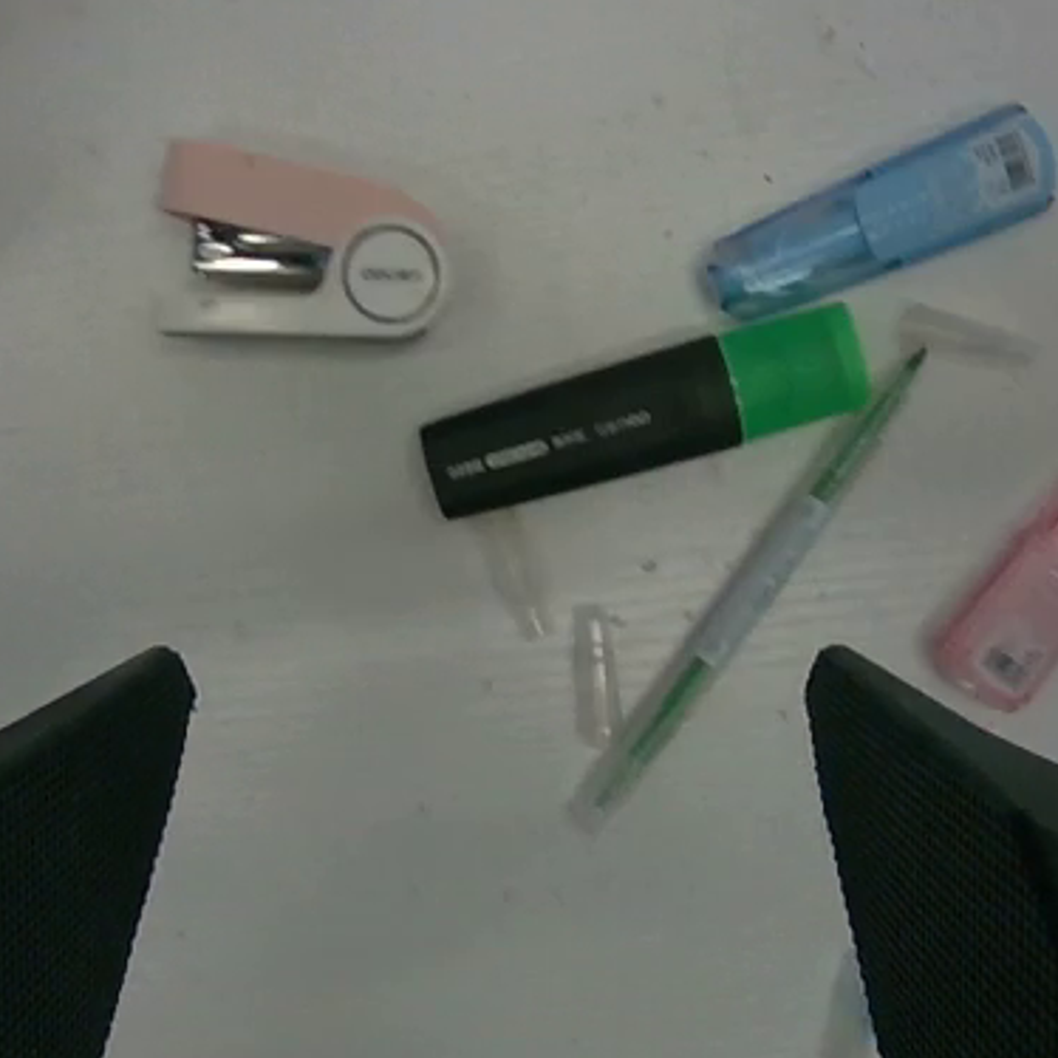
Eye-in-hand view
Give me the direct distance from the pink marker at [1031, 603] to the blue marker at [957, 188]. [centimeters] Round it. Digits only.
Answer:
10
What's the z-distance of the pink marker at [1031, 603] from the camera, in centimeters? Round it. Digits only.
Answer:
27
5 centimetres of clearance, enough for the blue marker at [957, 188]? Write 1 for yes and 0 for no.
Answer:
1
